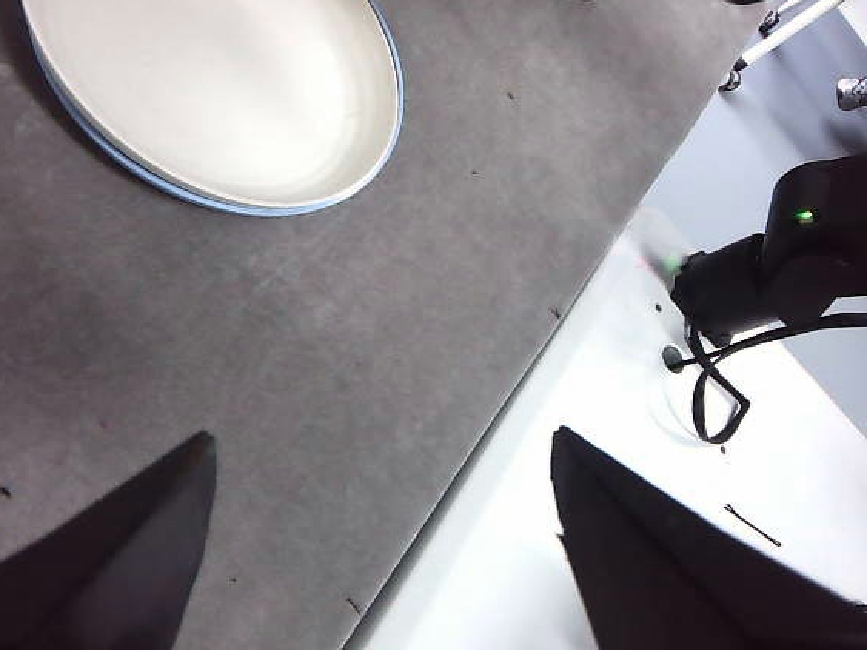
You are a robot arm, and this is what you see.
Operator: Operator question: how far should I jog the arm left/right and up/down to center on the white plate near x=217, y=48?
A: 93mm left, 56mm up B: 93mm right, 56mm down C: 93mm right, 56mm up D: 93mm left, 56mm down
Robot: A
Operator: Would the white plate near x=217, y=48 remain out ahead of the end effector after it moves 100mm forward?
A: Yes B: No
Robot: A
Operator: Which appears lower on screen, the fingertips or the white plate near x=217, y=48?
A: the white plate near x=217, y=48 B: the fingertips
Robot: B
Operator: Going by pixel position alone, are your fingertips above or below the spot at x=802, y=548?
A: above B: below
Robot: A
